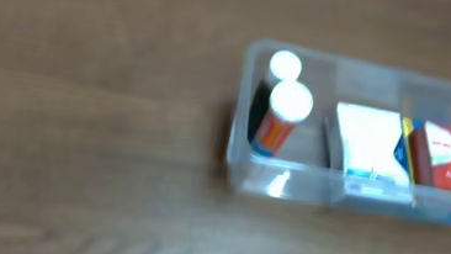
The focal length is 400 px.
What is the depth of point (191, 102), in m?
0.459
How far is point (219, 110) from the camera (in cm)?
46.4
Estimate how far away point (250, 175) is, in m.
0.382
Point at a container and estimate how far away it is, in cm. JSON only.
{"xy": [292, 175], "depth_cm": 36.4}
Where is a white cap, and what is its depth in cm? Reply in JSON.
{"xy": [288, 100], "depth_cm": 31.7}
